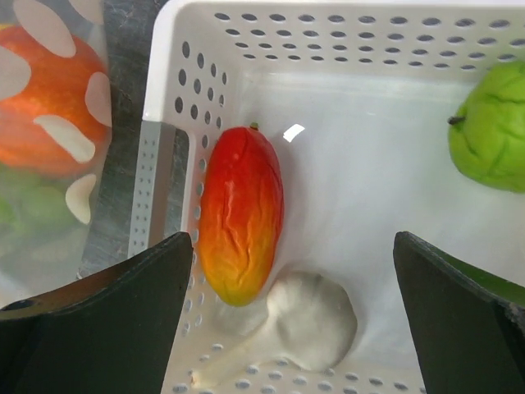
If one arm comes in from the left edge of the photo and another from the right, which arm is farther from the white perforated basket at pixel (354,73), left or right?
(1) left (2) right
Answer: (1) left
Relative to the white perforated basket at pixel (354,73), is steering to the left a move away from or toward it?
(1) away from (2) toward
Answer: (1) away from
